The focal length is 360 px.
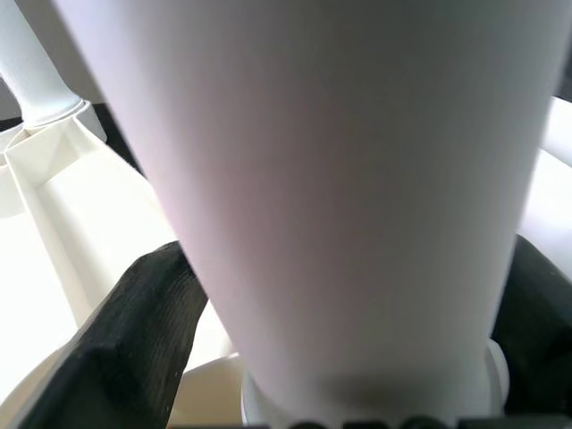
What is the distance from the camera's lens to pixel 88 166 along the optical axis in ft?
1.17

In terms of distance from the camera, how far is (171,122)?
1.85 inches

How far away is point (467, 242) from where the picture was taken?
56 mm

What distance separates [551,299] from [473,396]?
23 mm

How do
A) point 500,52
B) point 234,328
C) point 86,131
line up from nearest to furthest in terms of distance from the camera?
point 500,52, point 234,328, point 86,131

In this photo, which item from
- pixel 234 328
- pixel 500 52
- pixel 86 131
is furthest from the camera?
pixel 86 131

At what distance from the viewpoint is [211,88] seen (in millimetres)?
43

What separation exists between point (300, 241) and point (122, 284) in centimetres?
3.7

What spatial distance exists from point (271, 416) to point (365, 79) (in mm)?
59

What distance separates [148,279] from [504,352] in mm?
66

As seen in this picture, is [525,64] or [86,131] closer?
[525,64]

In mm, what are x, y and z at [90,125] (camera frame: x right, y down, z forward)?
(-193, -84, 357)

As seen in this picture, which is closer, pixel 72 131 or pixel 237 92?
pixel 237 92

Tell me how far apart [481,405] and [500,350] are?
0.034 ft

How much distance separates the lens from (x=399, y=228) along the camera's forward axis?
0.170 feet

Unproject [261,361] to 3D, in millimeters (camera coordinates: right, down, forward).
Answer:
(-4, 26, 62)

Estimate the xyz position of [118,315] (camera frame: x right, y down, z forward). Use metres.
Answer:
(-0.028, 0.017, 0.060)

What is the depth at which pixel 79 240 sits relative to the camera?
29.0 centimetres

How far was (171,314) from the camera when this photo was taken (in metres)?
0.07

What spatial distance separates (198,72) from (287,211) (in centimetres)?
2.1

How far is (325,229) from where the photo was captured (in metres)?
0.05

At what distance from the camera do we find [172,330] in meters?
0.07
